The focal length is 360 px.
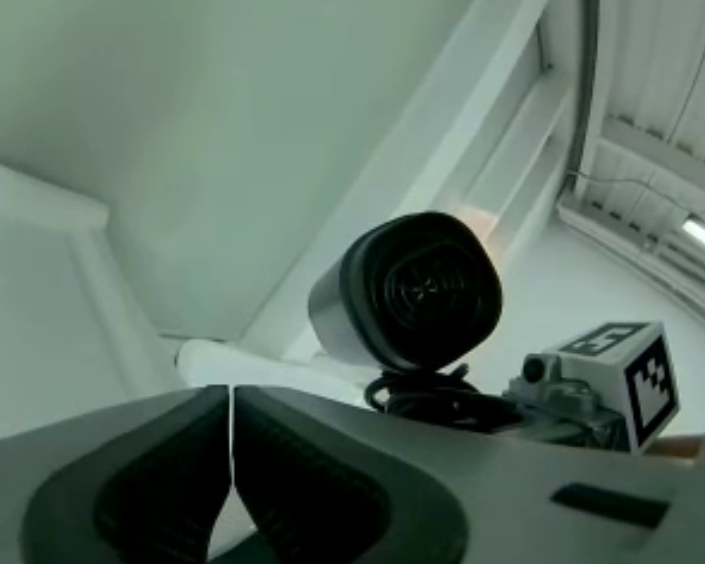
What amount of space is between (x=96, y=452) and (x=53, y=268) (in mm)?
434

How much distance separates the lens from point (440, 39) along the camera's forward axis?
1108mm

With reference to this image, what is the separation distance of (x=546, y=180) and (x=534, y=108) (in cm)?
85.8

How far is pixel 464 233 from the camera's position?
16.8 centimetres

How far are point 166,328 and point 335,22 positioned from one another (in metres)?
0.963

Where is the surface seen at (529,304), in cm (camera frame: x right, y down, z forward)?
(168.5, 24.5, 359.1)

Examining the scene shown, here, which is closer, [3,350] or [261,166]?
[3,350]

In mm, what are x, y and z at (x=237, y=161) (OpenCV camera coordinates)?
(-259, -283, 786)

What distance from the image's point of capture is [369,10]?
803mm

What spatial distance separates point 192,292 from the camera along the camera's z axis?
0.957 meters

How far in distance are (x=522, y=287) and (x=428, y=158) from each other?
287.0cm

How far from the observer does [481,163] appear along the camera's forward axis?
1.993m

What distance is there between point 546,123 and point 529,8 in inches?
37.16

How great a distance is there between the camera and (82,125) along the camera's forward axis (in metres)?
0.459

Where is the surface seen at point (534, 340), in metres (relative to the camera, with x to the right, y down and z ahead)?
(1.712, 0.570, 3.543)

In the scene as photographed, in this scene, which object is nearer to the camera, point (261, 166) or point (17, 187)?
point (17, 187)

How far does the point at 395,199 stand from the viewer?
116.4 centimetres

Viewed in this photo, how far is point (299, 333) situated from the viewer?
1.213 m

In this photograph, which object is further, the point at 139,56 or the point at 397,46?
the point at 397,46

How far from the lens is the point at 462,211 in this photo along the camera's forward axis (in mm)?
2052

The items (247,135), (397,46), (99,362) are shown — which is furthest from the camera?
(397,46)

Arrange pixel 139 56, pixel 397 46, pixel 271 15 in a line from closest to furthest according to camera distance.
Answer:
pixel 139 56
pixel 271 15
pixel 397 46

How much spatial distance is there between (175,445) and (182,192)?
2.509 feet
